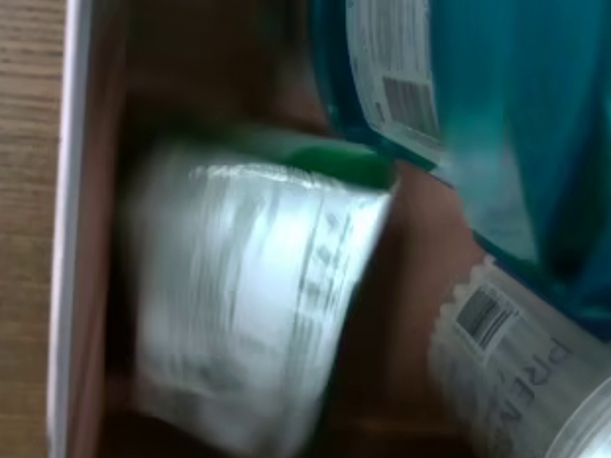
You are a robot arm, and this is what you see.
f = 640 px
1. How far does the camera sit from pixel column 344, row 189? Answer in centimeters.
14.3 centimeters
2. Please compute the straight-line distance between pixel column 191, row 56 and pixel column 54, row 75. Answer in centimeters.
3.8 centimeters
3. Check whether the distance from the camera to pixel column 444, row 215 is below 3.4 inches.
No
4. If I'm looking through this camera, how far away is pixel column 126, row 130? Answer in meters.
0.180 meters
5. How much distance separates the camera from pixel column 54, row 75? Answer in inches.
6.8 inches
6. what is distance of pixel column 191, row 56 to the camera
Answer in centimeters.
17.9 centimeters
